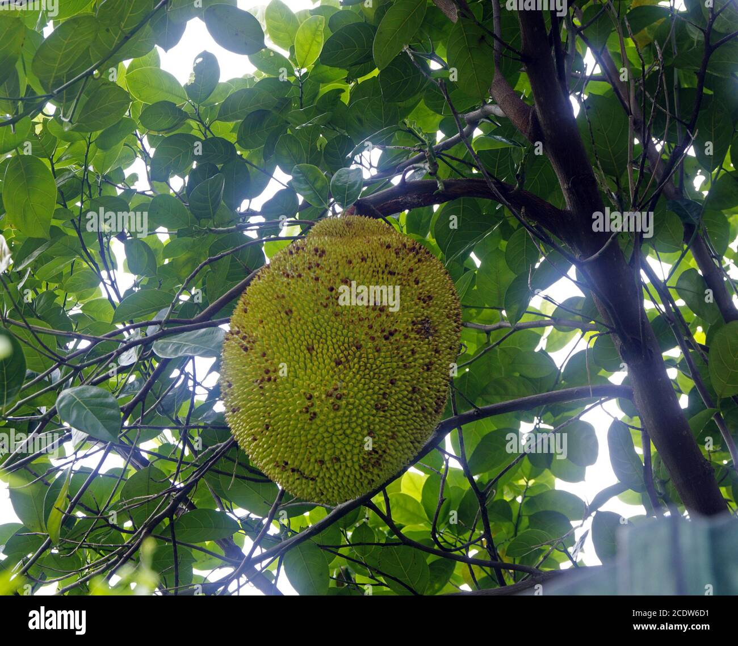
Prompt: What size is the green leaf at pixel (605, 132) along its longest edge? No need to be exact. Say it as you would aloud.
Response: Thirteen centimetres

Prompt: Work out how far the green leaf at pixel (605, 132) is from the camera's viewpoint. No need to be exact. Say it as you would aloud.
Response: One hundred thirty-seven centimetres

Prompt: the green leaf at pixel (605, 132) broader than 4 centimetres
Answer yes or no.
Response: Yes

